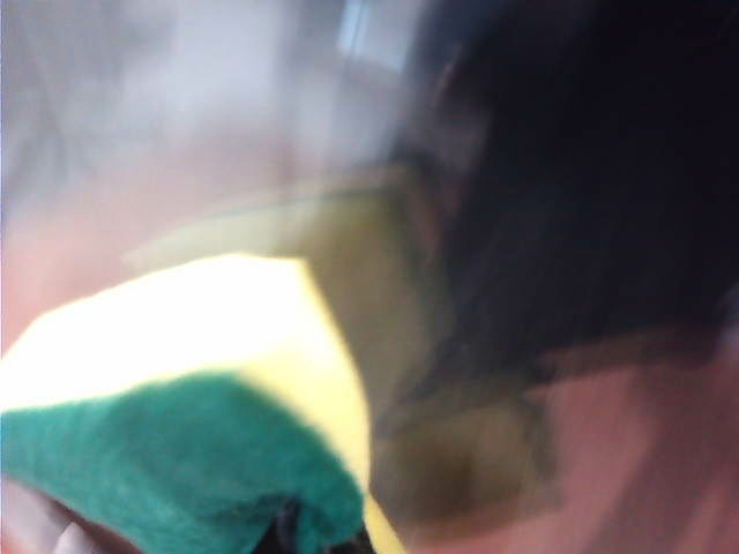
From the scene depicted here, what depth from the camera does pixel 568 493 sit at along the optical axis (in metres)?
0.460

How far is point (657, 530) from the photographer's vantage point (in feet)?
1.481

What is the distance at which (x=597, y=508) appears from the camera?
1.493 feet

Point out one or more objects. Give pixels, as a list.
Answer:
- sponge [195,381]

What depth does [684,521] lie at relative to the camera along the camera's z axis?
462mm
